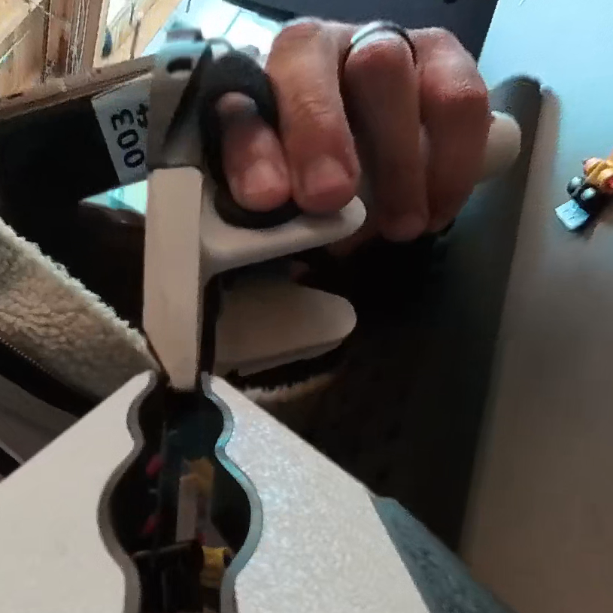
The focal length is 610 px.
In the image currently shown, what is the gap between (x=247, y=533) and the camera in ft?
0.291

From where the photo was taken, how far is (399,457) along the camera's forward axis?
23.7 centimetres

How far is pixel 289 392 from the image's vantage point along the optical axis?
37.5 centimetres

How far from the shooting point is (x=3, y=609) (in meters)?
0.063

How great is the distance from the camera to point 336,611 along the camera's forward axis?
71mm
